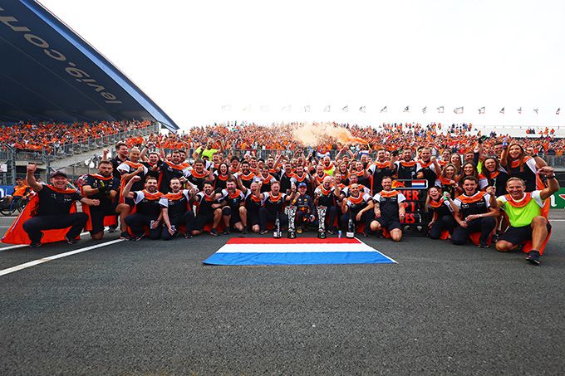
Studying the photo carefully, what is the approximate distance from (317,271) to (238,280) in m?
0.96

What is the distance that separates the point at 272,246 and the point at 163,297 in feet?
7.57

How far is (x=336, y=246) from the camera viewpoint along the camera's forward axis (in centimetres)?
459

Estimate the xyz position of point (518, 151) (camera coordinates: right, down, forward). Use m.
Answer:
(4.24, -0.66, 4.89)

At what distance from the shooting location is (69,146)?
1811 centimetres

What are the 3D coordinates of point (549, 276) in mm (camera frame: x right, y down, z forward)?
(3072, 1022, 3135)

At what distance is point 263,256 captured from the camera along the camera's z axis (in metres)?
3.96

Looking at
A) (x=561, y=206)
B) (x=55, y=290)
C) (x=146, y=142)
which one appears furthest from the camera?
(x=146, y=142)

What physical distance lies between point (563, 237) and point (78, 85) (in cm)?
3515

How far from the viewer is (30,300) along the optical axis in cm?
247

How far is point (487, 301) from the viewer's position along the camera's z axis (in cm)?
245

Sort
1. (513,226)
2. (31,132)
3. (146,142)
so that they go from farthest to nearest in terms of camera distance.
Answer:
1. (31,132)
2. (146,142)
3. (513,226)

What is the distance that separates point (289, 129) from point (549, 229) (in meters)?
35.1

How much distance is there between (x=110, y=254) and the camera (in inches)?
162

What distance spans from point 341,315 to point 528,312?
61.2 inches

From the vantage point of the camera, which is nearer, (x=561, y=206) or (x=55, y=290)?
(x=55, y=290)

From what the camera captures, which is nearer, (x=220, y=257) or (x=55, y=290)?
(x=55, y=290)

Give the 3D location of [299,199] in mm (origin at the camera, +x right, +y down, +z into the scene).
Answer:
(363, 248, 5812)

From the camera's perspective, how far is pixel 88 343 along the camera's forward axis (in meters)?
1.80

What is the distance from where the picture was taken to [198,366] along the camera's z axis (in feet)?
5.14

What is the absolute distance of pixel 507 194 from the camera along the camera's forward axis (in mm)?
4777

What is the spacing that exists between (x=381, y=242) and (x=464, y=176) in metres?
2.29

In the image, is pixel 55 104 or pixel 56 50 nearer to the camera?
pixel 56 50
